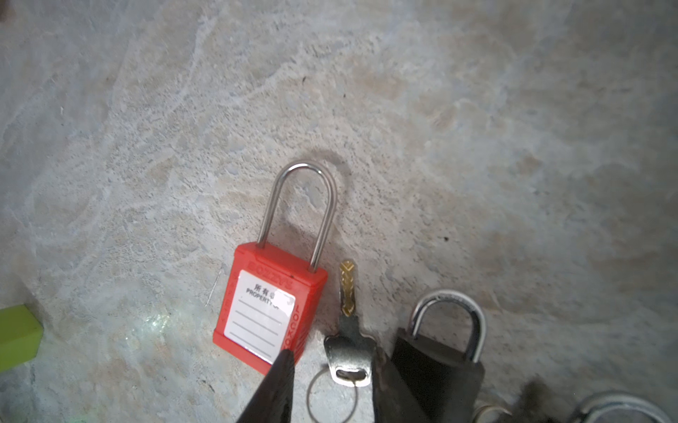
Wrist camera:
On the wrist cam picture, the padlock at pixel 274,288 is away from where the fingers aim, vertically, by 2.2cm up.
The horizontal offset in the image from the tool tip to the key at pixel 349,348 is 1.1cm to the right.
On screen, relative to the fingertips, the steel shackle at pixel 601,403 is lower.
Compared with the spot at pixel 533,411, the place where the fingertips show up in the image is higher.
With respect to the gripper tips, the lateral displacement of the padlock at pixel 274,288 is 2.0cm to the left.
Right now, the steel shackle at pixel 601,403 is 10.0cm from the gripper tips.
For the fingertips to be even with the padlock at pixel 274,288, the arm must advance 1.5cm.
